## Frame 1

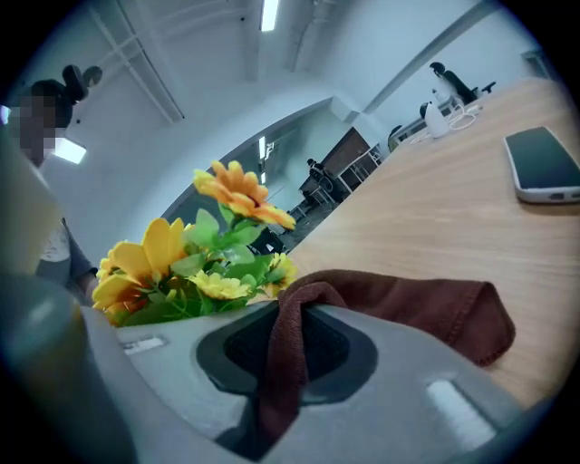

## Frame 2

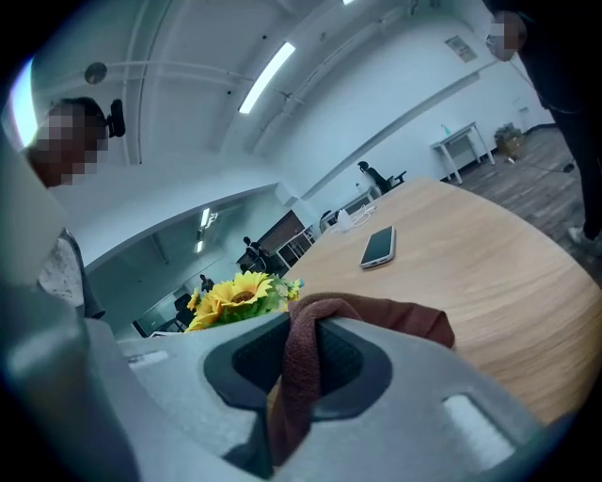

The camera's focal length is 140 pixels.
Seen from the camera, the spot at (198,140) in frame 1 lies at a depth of 1.70 metres.
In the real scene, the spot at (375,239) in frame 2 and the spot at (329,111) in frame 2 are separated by 3.26 metres, point to point.
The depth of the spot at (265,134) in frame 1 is 2.06 metres.
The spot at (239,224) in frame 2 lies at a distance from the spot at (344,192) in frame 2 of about 4.27 metres.
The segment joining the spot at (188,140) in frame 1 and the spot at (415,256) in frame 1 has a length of 2.87 metres.
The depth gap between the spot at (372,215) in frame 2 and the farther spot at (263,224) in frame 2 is 4.17 metres.
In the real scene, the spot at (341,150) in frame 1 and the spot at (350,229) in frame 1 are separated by 4.14 metres, point to point.
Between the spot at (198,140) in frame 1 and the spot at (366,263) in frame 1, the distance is 2.74 metres.
